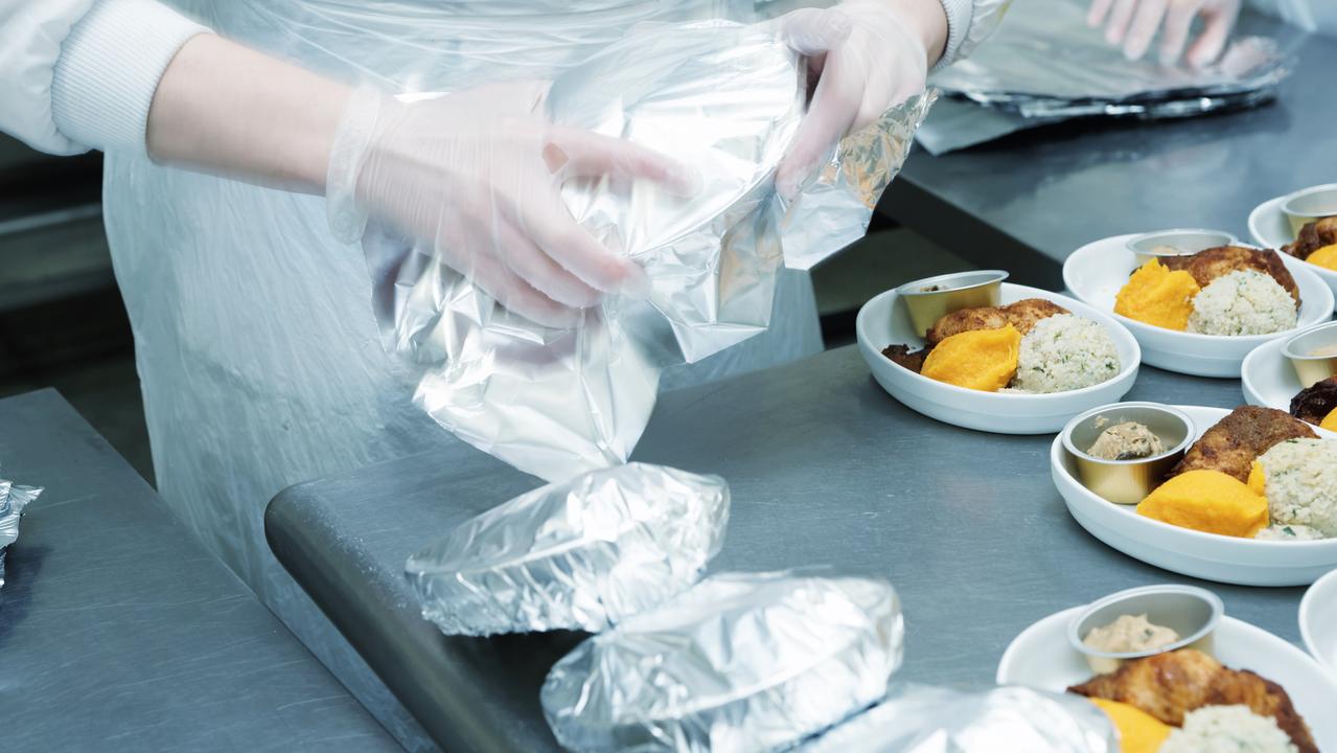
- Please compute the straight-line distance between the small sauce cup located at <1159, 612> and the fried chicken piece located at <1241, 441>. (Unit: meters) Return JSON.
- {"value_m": 0.166}
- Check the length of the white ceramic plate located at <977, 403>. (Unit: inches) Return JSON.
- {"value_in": 6.5}
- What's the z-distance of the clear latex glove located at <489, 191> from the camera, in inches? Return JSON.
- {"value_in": 42.5}
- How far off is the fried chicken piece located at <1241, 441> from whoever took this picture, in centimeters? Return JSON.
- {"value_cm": 110.5}
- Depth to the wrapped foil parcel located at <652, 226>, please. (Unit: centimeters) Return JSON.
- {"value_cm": 108.5}
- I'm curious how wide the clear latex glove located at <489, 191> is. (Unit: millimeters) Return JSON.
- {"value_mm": 111}
